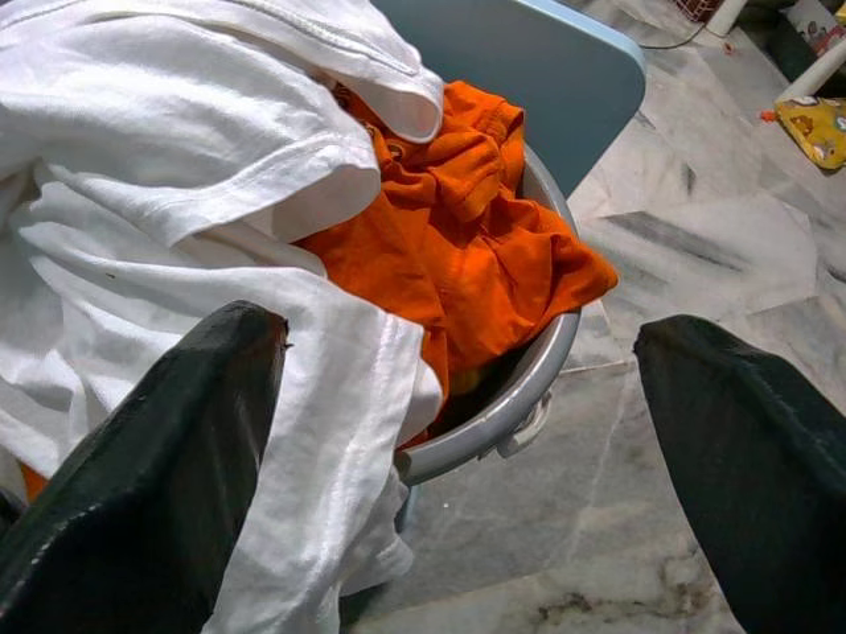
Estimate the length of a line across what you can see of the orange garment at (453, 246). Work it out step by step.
Actual span ~ 16.2 cm
Endpoints: (359, 99), (517, 345)
Apparent span = sqrt((517 - 359)**2 + (345 - 99)**2) = 292 px
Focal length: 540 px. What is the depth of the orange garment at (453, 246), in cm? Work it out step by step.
Depth = focal length * actual span / apparent span = 540 * 16.2 / 292 = 30.0 cm
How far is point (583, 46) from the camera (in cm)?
38.7
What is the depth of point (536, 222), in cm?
33.7
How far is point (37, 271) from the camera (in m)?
0.185
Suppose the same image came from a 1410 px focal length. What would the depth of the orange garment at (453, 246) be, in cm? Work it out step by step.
Depth = focal length * actual span / apparent span = 1410 * 16.2 / 292 = 78.2 cm
